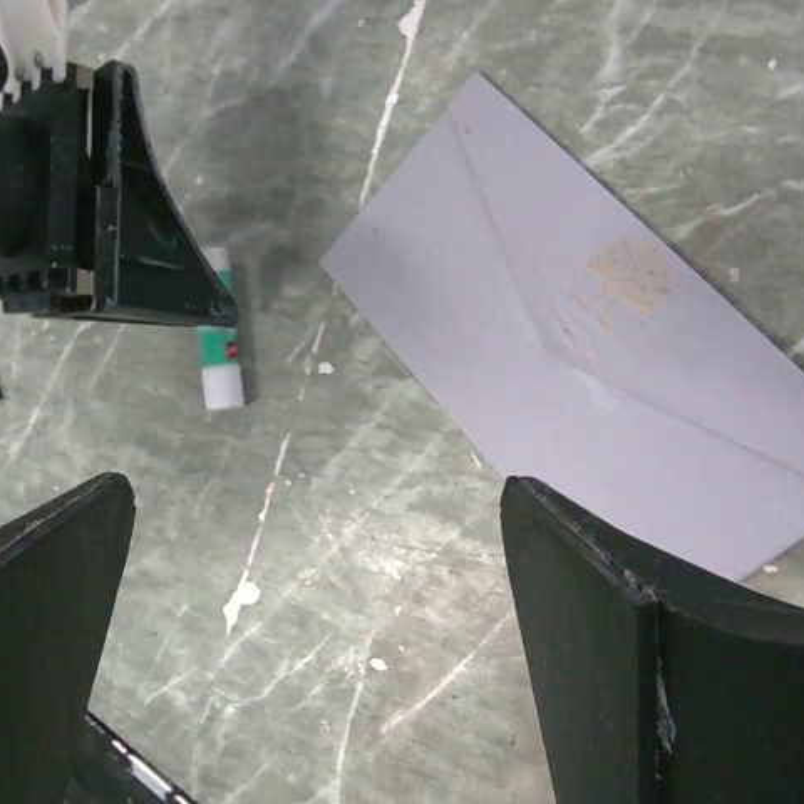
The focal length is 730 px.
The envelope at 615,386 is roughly 4.3 inches across.
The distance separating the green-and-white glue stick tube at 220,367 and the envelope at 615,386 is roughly 7.3 inches.
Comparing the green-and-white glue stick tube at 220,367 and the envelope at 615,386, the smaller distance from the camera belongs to the envelope.
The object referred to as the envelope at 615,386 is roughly 8.6 inches long.
